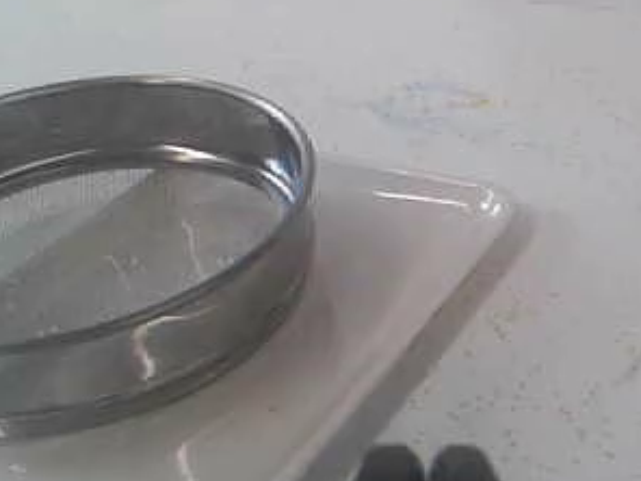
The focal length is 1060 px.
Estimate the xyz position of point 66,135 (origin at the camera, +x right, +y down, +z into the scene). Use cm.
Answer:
(-12.2, -5.1, 52.7)

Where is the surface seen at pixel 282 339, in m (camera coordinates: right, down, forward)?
(-0.015, 0.039, 0.427)

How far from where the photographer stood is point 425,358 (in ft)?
1.33

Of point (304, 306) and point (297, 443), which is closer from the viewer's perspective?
point (297, 443)

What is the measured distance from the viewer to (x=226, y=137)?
498 millimetres

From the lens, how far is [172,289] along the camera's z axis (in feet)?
1.52

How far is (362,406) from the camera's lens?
38.3cm

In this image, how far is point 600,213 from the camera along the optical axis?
1.542 feet

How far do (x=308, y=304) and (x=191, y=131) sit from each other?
0.379ft

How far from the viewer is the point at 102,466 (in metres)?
0.38

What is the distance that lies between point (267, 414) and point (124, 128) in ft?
0.63

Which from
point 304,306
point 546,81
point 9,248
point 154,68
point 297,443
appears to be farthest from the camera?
point 154,68

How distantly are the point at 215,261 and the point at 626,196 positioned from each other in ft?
0.62

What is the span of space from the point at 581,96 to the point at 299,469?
0.30 metres

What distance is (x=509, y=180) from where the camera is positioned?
506 mm

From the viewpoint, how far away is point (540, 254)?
450mm

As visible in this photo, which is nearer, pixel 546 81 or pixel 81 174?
pixel 81 174

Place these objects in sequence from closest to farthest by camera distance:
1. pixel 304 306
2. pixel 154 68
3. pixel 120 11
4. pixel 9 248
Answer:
1. pixel 304 306
2. pixel 9 248
3. pixel 154 68
4. pixel 120 11

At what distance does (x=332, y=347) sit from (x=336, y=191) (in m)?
0.12

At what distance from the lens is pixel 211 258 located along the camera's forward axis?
1.571ft

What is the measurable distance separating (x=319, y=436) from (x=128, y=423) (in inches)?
2.97

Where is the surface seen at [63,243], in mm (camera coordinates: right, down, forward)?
(-119, 2, 511)

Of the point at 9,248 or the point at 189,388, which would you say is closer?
the point at 189,388
